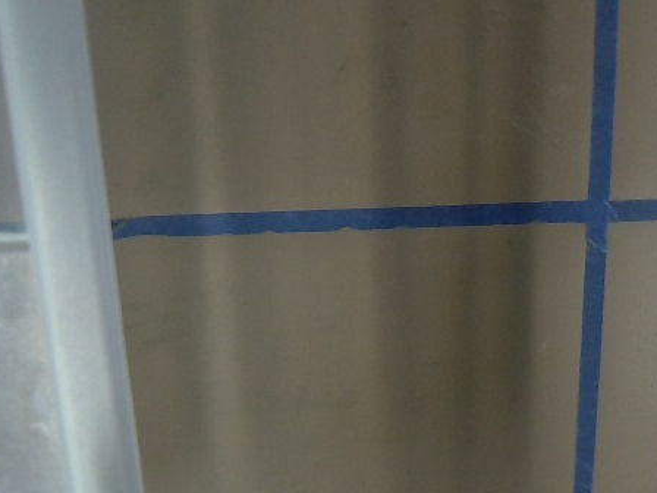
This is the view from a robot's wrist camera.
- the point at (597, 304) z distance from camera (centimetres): 31.8
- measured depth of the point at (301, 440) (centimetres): 33.5
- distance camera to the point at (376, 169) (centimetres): 30.7
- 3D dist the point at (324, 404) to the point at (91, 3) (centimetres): 20.6
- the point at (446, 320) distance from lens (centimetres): 32.1
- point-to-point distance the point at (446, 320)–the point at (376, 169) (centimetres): 7.9
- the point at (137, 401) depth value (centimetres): 33.2
